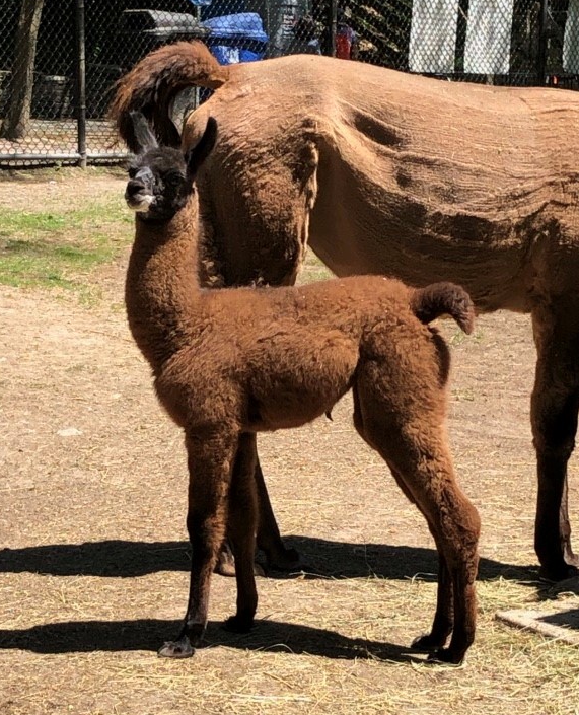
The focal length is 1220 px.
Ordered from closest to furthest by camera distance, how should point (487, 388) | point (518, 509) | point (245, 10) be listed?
point (518, 509), point (487, 388), point (245, 10)

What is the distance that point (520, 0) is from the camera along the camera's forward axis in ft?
56.0

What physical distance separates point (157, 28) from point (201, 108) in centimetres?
1132

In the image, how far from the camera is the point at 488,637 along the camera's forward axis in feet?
14.0

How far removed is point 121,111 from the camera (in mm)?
4719

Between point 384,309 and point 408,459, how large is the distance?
49cm

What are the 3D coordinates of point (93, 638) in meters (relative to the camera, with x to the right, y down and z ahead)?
(-0.66, 0.95, 4.13)

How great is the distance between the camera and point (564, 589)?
477 centimetres

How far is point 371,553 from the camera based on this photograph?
512 cm

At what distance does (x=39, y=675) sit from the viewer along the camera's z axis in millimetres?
3799

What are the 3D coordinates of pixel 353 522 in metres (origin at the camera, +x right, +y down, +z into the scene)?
(0.28, 0.74, 5.46)

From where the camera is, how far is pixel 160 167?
3.80 metres

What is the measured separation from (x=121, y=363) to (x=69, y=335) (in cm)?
64

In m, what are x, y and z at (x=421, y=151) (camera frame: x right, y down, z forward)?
(0.52, -0.82, 4.84)

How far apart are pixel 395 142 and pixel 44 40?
14.8 m

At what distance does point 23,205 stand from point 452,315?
8504 mm

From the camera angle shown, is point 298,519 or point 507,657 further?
point 298,519

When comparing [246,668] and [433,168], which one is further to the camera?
[433,168]

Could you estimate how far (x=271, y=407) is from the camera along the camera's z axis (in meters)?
3.94

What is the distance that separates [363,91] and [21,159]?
28.1 ft

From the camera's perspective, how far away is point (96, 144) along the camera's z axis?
14888mm

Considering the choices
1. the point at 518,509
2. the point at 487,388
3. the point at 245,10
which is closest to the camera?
the point at 518,509
